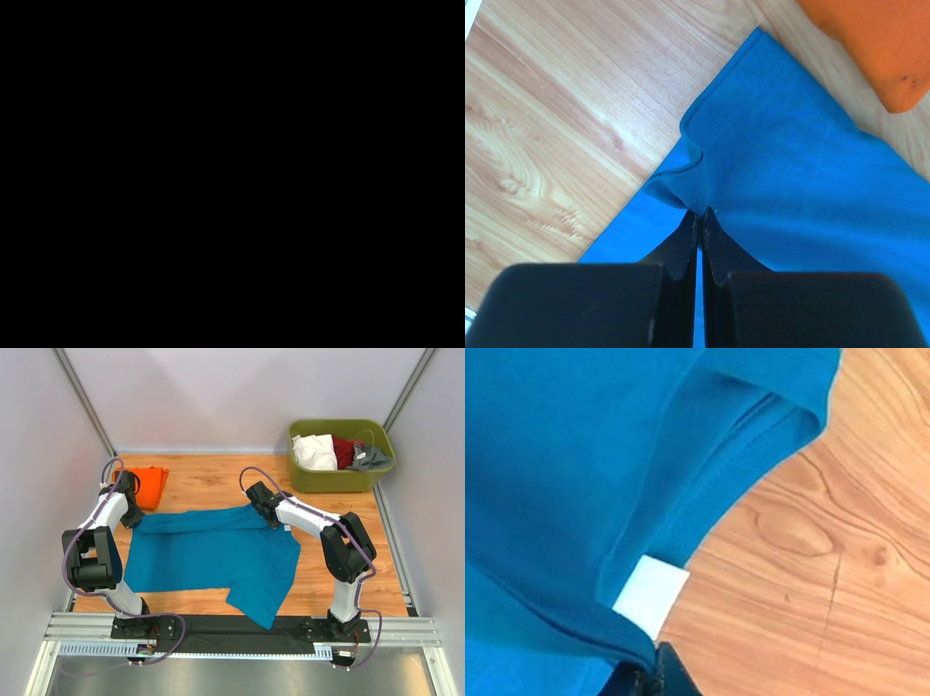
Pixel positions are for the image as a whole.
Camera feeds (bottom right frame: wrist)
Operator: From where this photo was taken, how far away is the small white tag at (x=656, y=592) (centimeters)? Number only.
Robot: 19.8
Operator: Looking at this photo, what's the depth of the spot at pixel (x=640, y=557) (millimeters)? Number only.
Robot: 184
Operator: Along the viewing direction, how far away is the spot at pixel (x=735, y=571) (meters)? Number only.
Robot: 0.223
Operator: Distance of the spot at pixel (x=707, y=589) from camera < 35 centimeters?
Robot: Yes
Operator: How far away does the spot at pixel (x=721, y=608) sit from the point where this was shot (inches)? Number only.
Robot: 8.9
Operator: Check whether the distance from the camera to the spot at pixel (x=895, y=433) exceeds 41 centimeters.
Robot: No
